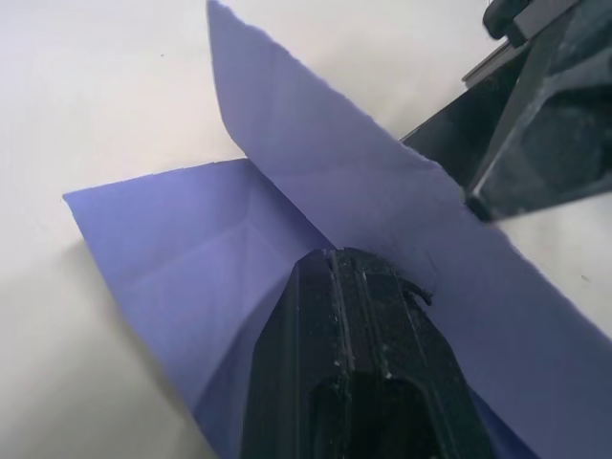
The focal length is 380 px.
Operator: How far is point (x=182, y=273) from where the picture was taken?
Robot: It's about 9 centimeters away.
